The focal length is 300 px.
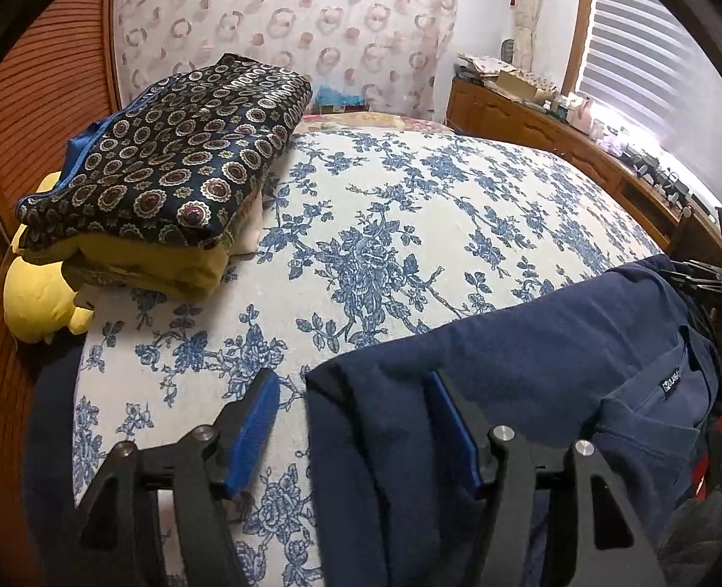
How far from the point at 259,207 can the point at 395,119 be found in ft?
4.475

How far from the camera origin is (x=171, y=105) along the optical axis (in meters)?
0.177

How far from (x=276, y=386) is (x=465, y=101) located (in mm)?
2360

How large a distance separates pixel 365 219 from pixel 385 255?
39mm

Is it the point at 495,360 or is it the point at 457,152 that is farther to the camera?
the point at 457,152

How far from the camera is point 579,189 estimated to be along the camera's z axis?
0.346 metres

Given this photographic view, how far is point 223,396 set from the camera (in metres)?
0.115

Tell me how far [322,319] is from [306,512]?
0.302ft

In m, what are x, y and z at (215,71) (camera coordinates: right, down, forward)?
(-0.157, -0.243, 0.225)

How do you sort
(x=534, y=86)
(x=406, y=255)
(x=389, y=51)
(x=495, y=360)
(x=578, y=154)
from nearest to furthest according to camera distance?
(x=495, y=360)
(x=406, y=255)
(x=578, y=154)
(x=534, y=86)
(x=389, y=51)

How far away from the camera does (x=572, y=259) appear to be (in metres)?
0.213

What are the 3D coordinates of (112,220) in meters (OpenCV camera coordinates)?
(-0.116, -0.034, 0.098)

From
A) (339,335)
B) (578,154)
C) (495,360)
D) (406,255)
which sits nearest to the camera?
(495,360)

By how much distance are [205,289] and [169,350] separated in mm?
37

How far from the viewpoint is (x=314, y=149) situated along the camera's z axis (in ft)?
0.945

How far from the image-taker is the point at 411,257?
186mm

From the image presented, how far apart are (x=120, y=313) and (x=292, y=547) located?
155 mm

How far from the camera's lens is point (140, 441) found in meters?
0.092

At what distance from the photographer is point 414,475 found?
9.4 cm

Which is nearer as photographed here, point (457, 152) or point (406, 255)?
point (406, 255)

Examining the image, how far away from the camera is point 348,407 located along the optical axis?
0.113m

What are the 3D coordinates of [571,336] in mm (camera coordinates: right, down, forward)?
(113, 23, 127)
